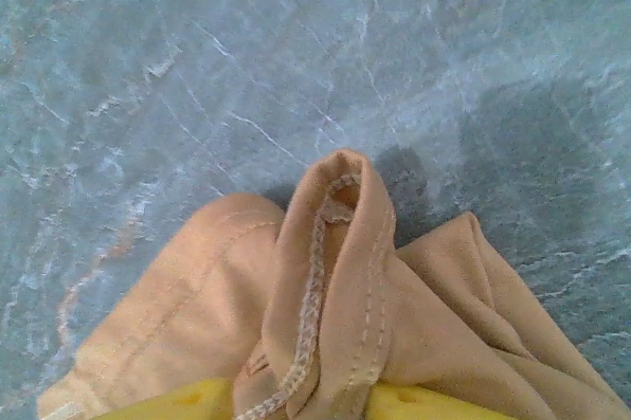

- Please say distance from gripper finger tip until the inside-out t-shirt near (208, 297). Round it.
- 4 centimeters
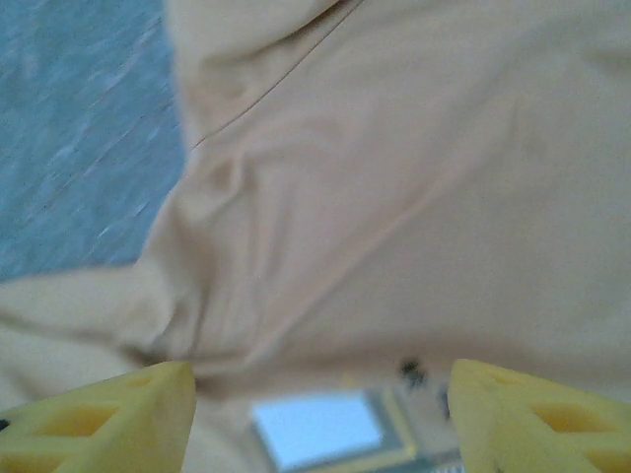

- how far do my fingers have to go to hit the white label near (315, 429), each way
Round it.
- left: 0 centimeters, down: 9 centimeters, forward: 6 centimeters
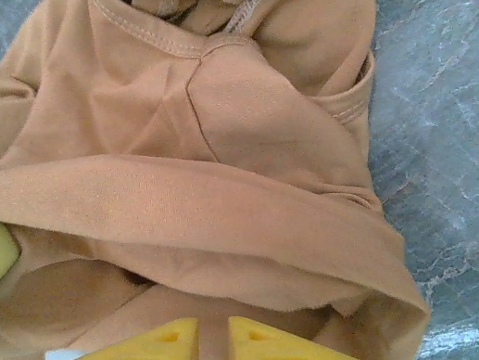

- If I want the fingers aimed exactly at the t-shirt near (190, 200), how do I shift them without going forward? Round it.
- left: 1 centimeter, up: 3 centimeters
